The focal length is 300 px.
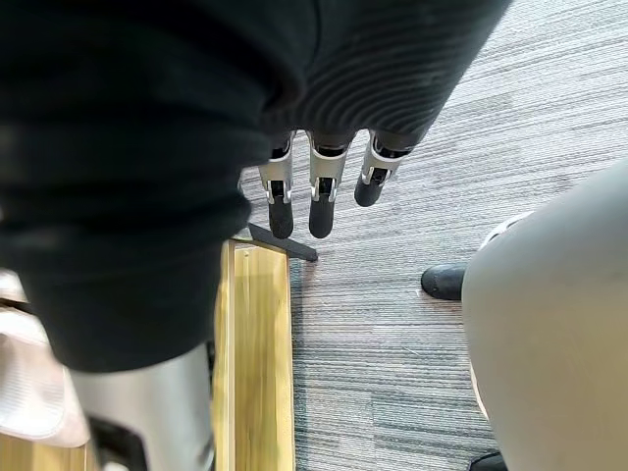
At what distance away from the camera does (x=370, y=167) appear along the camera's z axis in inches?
5.82

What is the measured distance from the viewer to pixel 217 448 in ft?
1.203

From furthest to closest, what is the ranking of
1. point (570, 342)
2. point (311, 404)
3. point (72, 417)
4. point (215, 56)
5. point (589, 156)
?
point (311, 404)
point (589, 156)
point (72, 417)
point (570, 342)
point (215, 56)

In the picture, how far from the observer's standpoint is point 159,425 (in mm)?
56

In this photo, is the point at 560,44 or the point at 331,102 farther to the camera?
the point at 560,44

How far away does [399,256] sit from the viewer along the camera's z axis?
22.10 inches

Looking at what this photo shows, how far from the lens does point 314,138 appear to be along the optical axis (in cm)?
11.4

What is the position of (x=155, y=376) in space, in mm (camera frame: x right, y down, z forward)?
(-27, 24, 54)

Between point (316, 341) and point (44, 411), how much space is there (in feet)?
1.509

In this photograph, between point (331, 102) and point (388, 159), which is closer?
point (331, 102)

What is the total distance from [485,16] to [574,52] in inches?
25.94

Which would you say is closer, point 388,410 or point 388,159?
point 388,159

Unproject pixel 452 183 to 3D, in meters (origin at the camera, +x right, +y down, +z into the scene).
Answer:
(0.267, -0.115, 0.538)

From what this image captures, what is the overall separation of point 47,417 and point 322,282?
0.471m

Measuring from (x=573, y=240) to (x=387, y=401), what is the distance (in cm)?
51.3

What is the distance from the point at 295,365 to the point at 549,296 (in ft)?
1.847

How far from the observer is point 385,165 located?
0.140 metres

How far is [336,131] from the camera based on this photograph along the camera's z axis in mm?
89

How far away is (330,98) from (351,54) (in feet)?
0.043

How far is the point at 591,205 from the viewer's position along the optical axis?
4.52 inches

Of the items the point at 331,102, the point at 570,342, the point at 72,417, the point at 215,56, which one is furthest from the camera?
the point at 72,417

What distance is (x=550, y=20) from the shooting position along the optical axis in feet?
1.649

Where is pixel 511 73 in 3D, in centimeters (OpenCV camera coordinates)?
(36.4, -30.6, 52.0)
